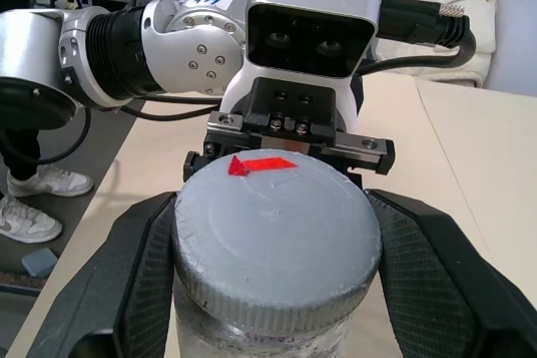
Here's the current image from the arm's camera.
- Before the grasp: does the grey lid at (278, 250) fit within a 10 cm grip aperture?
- yep
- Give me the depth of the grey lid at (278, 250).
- ~8 cm
